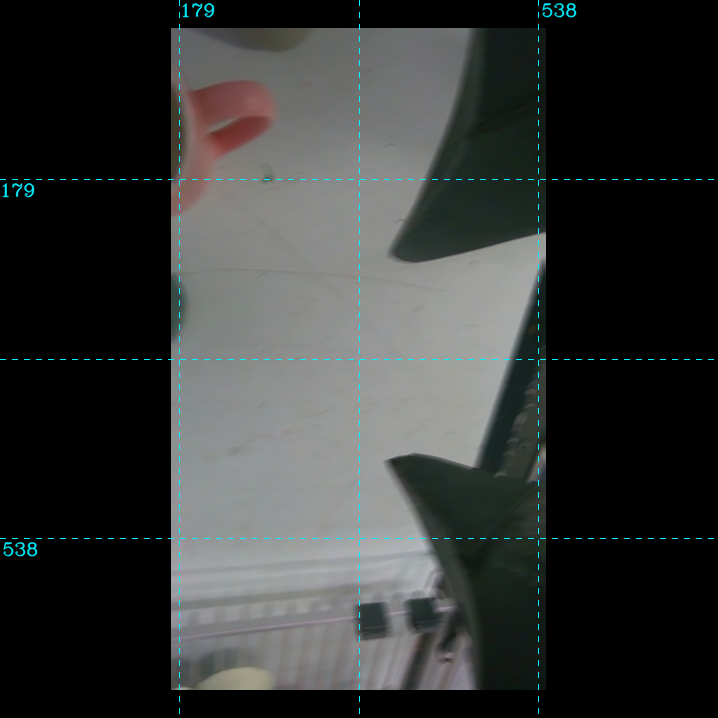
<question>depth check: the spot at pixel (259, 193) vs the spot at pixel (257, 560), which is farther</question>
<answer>the spot at pixel (257, 560)</answer>
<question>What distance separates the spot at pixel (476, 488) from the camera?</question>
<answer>11.0 cm</answer>
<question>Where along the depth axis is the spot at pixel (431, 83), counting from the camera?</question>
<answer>24.1 cm</answer>
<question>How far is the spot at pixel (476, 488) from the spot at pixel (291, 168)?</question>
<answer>24.0 cm</answer>
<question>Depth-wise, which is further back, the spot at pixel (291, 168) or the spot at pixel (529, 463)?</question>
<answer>the spot at pixel (529, 463)</answer>
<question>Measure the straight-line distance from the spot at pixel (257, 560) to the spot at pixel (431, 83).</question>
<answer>47.9 cm</answer>
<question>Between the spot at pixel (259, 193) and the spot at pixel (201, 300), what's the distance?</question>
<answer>9.3 cm</answer>
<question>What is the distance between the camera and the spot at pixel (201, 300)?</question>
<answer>26.3 cm</answer>
